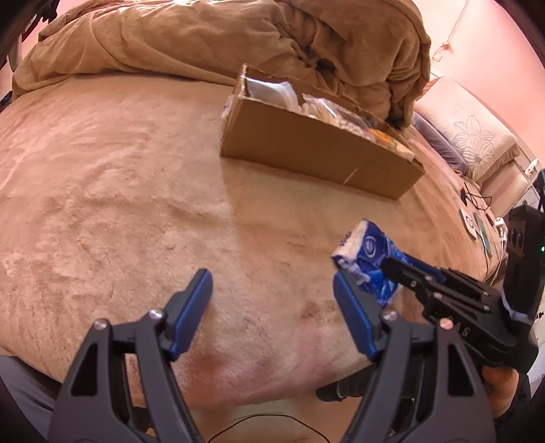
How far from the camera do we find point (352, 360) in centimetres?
13.6

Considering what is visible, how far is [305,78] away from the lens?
0.372 m

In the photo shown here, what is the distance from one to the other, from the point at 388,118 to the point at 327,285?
0.783 metres

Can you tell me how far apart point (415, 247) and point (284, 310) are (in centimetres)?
19.8

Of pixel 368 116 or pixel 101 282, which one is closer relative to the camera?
pixel 101 282

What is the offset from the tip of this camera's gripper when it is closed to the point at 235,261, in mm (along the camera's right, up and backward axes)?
(-24, 7, -10)

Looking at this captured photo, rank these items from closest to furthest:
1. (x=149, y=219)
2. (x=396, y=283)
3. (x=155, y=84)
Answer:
(x=149, y=219) → (x=396, y=283) → (x=155, y=84)

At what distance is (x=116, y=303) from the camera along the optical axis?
0.094m

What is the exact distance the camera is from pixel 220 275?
0.131m

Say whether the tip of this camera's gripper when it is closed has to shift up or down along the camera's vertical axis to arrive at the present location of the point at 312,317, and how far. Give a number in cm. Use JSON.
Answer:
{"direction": "down", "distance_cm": 3.6}

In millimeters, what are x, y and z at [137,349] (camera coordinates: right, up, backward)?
(-47, -45, -52)

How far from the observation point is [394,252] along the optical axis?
0.571 feet

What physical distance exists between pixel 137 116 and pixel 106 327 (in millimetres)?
232

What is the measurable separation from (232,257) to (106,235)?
93mm

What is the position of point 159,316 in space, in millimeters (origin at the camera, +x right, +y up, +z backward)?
(-46, -39, -71)

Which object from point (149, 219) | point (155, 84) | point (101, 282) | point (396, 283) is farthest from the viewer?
point (155, 84)

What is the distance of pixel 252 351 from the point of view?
0.374 feet

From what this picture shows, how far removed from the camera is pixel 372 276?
16.2 centimetres

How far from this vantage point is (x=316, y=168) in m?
0.212

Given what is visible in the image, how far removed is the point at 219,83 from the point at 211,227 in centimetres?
31.7

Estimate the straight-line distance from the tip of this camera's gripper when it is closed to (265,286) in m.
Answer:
0.014

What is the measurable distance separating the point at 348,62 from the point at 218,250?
457 millimetres

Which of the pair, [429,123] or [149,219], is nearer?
[149,219]

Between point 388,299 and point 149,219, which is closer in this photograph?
point 149,219

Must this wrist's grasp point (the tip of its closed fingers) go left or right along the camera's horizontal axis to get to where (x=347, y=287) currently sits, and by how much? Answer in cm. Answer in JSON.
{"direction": "right", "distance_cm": 3.9}

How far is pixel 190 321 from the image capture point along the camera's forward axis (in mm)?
80

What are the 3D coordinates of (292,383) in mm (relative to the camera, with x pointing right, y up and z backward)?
(15, -115, -114)
